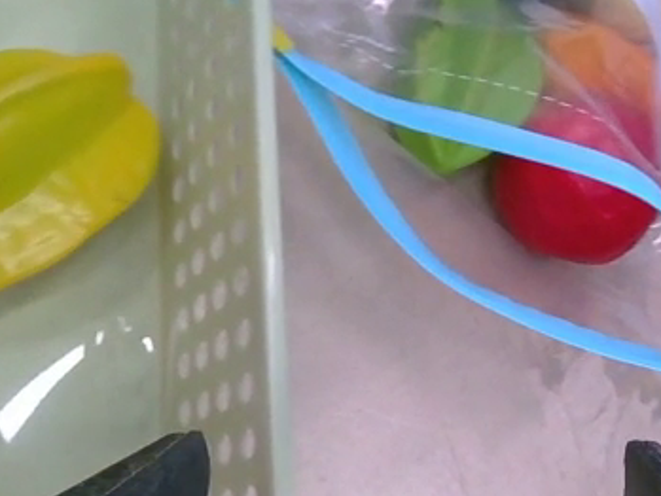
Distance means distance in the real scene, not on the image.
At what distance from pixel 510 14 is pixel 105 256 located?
0.178 metres

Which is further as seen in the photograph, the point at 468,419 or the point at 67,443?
the point at 468,419

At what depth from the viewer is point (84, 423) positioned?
26.7 cm

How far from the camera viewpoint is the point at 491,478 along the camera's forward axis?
329 mm

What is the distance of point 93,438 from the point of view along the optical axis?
10.50 inches

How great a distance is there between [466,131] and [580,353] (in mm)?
159

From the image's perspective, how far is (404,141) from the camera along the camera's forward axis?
0.336m

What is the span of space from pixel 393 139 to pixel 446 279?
0.316ft

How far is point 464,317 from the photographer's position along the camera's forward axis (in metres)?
0.348

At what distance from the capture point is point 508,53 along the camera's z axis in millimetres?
325

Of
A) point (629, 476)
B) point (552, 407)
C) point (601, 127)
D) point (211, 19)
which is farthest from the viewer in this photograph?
point (552, 407)

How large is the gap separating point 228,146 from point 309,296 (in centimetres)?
8.7

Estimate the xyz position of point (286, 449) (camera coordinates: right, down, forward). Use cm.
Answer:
(-1.1, 5.1, 20.7)

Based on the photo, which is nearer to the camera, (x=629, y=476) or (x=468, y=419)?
(x=629, y=476)

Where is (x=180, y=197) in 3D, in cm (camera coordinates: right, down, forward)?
(-4.9, -1.6, 28.6)

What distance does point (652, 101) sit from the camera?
322 mm

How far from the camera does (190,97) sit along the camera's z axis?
0.284 m

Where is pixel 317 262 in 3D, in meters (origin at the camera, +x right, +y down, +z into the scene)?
(-0.004, 0.006, 0.325)

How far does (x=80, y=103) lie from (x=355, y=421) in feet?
0.480

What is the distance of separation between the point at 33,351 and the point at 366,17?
0.185 m

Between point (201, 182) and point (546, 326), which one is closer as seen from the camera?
point (201, 182)

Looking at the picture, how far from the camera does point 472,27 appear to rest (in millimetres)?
332

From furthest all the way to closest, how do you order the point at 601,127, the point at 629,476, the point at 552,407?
the point at 552,407 > the point at 601,127 > the point at 629,476
